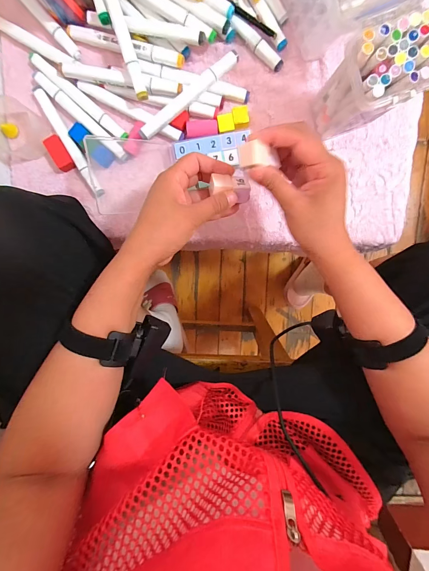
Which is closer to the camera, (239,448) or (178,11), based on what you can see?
(239,448)

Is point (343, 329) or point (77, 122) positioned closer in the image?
point (343, 329)

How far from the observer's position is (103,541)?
248 mm

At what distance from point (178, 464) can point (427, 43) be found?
43.0 centimetres

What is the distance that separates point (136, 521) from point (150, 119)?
17.12 inches

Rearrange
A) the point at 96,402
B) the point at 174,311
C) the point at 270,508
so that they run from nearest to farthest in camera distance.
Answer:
the point at 270,508, the point at 96,402, the point at 174,311

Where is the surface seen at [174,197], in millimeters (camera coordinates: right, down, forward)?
(-39, -86, 281)

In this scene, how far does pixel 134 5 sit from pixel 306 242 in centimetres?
36.2

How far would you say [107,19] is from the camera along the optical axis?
0.343 metres

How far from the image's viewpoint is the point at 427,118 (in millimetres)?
809

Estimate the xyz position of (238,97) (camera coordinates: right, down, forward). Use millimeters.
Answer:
(31, -244, 374)

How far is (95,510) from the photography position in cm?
29.5

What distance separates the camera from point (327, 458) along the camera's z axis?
35.2 cm

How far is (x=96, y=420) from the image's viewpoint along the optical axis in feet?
0.946

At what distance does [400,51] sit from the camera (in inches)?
9.89

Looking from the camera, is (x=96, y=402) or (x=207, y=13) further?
(x=207, y=13)

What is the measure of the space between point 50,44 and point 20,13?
0.177 ft

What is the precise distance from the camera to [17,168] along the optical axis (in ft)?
1.323

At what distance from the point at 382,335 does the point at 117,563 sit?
0.311m

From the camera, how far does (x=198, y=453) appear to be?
0.259 metres

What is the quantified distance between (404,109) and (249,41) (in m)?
0.221

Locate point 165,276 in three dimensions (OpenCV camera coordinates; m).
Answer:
(-0.128, -0.023, 0.751)

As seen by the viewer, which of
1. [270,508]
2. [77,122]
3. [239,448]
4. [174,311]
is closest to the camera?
[270,508]
